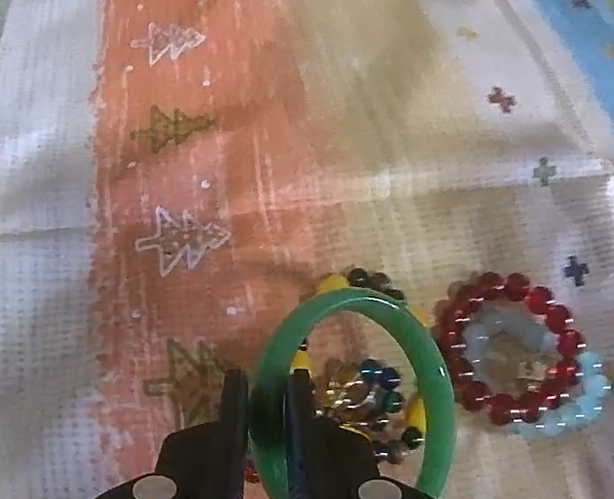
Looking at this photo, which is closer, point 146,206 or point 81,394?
point 81,394

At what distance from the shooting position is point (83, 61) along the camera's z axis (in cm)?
27.6

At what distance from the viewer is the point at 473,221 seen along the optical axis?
25.7cm

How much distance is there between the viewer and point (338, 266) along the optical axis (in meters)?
0.239

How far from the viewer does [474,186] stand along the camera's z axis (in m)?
0.266

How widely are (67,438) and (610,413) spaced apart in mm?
236

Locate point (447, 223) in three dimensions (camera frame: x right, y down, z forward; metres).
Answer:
(0.068, -0.012, 0.255)

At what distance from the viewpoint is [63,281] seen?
215 millimetres

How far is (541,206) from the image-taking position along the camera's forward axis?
266 mm

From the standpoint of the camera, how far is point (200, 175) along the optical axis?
0.824 feet

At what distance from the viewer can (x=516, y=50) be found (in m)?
0.328

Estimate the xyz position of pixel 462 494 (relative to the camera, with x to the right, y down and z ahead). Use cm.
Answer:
(6.4, 9.8, 19.8)

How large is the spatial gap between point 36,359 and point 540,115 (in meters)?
0.297

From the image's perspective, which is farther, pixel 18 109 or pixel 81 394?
pixel 18 109

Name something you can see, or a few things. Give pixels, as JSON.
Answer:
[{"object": "green bangle", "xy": [420, 363]}, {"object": "red bead bracelet", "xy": [500, 306]}]

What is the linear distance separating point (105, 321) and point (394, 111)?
18.1 cm

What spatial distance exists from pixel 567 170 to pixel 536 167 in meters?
0.021

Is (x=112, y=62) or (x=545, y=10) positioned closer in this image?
(x=112, y=62)
